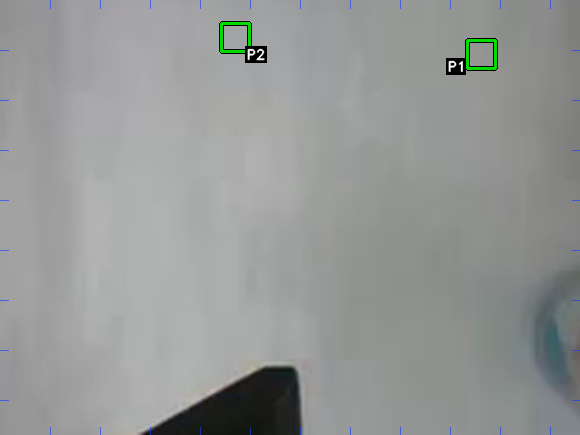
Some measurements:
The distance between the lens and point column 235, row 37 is 32.7 cm.
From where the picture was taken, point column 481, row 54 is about 32.1 cm away.
